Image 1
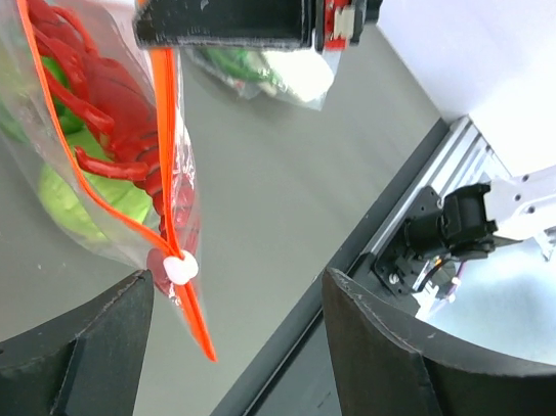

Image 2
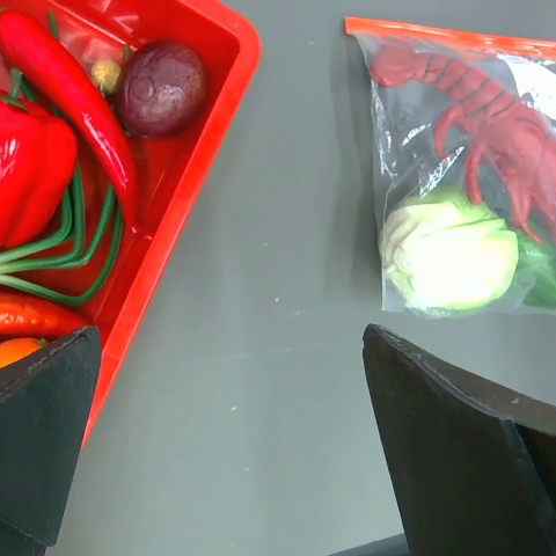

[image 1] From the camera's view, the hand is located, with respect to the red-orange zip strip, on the right.
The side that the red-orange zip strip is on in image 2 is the right.
